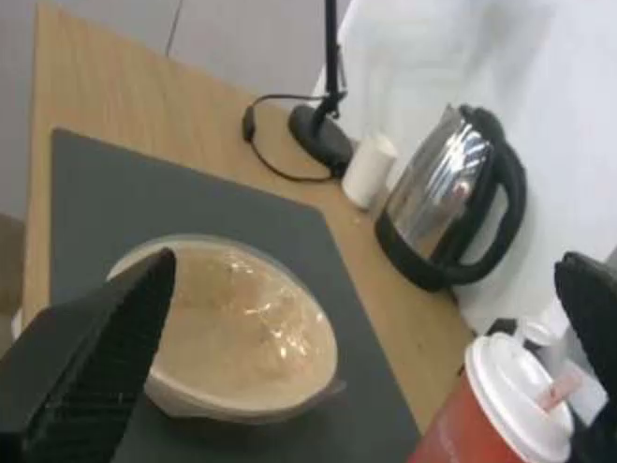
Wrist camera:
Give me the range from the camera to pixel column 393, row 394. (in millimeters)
565 mm.
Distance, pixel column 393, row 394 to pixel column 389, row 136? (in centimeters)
60.8 cm.
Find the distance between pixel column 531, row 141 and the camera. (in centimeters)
76.5 cm.
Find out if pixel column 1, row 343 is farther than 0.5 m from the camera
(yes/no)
Yes.
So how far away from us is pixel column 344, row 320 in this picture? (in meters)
0.608 m.
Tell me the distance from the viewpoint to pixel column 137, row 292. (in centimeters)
10.0 cm.
